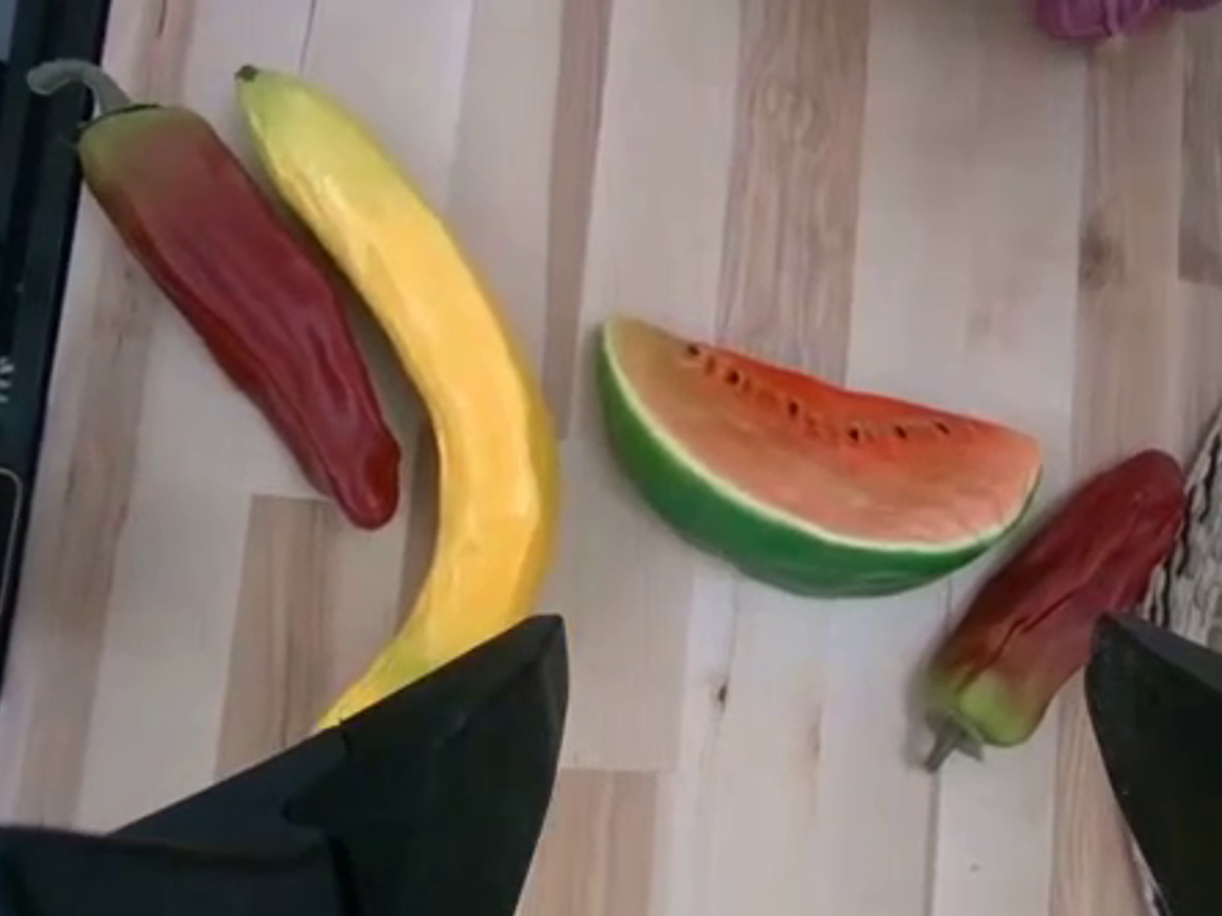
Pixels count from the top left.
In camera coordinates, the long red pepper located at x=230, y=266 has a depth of 23.7 cm.
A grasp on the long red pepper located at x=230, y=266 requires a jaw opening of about 3.9 cm.
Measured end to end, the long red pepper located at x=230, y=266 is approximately 15.4 cm.
